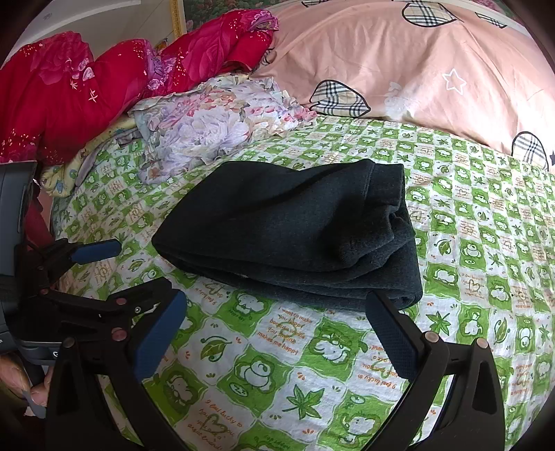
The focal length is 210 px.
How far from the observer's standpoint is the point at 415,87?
311 mm

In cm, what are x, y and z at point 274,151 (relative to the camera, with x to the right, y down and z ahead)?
(-0.1, -15.4, 40.8)

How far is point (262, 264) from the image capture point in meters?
0.16

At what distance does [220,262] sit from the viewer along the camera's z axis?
6.57 inches

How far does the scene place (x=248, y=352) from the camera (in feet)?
0.46

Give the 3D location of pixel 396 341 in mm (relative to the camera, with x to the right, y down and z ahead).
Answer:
(51, 47, 70)

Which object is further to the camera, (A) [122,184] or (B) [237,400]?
(A) [122,184]

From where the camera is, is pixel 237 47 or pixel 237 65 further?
pixel 237 65

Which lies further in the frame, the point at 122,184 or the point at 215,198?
the point at 122,184

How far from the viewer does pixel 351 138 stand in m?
0.40

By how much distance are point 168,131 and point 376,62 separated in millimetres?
520

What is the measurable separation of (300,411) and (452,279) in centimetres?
17.9

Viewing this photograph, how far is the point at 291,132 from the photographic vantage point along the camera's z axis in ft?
1.59

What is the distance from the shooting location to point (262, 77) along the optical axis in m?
0.56

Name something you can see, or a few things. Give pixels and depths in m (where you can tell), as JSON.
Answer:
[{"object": "pants", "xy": [295, 229], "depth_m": 0.164}, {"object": "red flowered quilt", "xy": [69, 90]}]

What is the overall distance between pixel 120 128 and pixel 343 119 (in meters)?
0.56

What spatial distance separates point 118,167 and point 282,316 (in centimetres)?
48.9

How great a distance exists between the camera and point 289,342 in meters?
0.14
